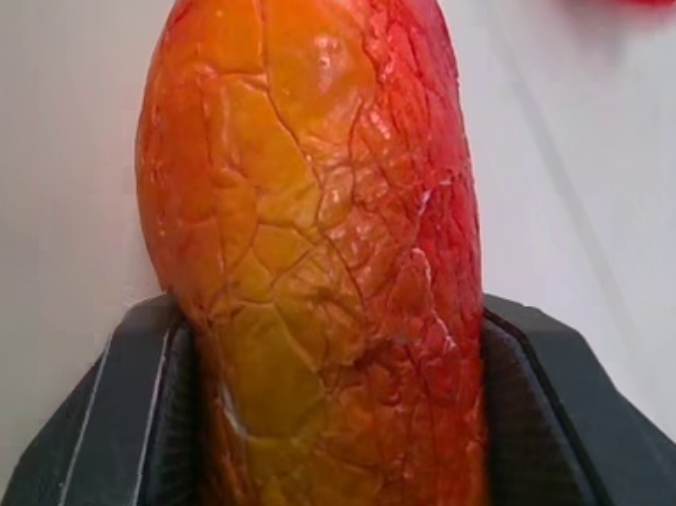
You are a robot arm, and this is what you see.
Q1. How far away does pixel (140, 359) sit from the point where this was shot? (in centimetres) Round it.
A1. About 7 centimetres

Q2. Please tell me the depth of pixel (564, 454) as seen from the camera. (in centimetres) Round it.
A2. About 6 centimetres

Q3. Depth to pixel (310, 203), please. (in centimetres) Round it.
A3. About 7 centimetres

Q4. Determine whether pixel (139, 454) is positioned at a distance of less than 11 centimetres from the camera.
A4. Yes

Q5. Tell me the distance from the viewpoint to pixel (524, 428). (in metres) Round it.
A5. About 0.07 metres

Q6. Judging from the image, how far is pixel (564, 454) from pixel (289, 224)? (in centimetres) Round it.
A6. About 3 centimetres

